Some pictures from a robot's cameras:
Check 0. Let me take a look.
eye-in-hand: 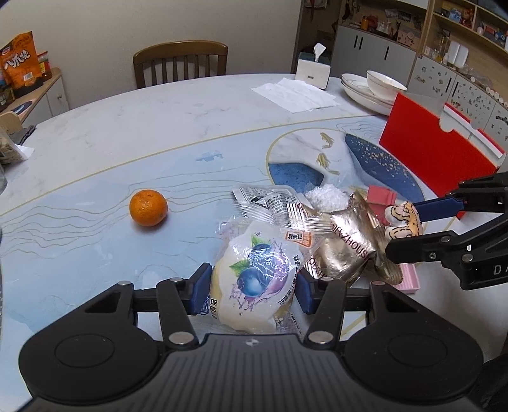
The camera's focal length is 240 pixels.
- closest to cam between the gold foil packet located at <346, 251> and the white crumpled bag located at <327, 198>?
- The gold foil packet.
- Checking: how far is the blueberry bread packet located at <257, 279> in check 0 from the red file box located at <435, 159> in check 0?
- 35.1 cm.
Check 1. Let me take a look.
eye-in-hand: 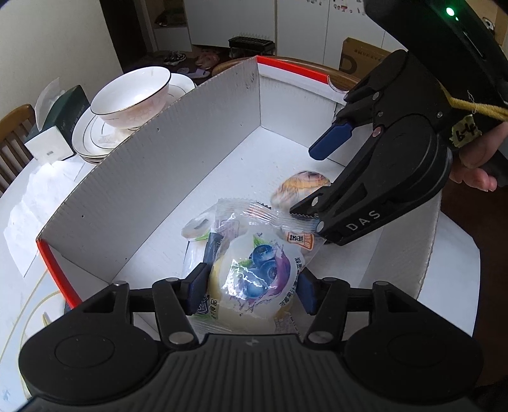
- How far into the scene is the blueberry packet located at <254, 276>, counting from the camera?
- 12.5 cm.
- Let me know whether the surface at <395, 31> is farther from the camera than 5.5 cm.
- Yes.
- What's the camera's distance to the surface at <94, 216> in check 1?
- 16.1 cm.
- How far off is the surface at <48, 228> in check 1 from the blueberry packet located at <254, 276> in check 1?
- 14.9 cm.
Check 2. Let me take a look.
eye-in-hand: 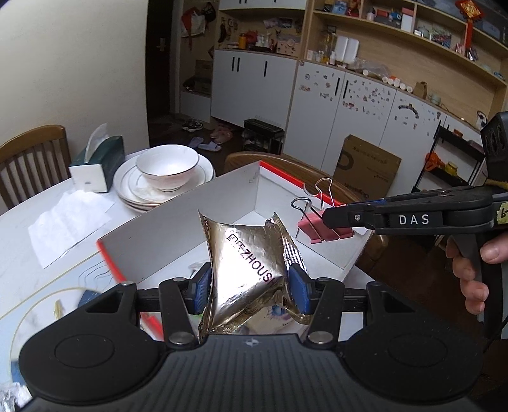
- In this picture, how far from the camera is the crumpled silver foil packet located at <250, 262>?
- 14.0 cm.
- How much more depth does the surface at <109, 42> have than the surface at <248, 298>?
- 64.0 cm.
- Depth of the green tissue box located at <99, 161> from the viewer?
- 40.7 cm.
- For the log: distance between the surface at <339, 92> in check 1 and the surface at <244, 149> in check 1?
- 13.8 cm.
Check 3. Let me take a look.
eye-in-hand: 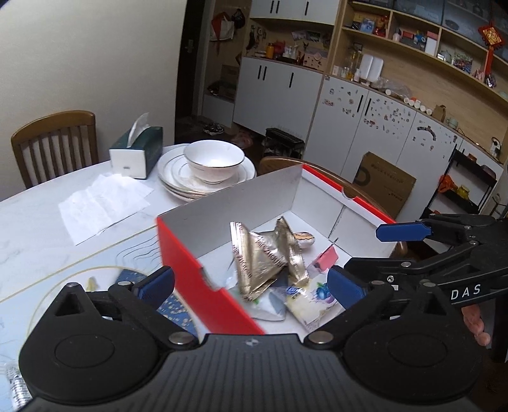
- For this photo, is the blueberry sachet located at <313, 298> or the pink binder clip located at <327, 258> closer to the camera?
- The blueberry sachet.
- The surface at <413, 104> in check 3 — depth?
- 133.1 cm.
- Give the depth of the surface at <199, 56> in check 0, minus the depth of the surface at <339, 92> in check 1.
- 76.8 cm.
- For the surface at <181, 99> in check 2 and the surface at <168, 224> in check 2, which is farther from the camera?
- The surface at <181, 99> in check 2.
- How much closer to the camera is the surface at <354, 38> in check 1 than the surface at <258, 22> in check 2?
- 74.7 cm.
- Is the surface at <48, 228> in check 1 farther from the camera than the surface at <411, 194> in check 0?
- No.
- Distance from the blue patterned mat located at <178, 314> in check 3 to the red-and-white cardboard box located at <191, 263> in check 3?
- 10.4 cm.
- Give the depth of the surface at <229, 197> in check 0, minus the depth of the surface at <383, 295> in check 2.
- 17.1 cm.
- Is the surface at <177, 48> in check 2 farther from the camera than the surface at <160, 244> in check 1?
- Yes.
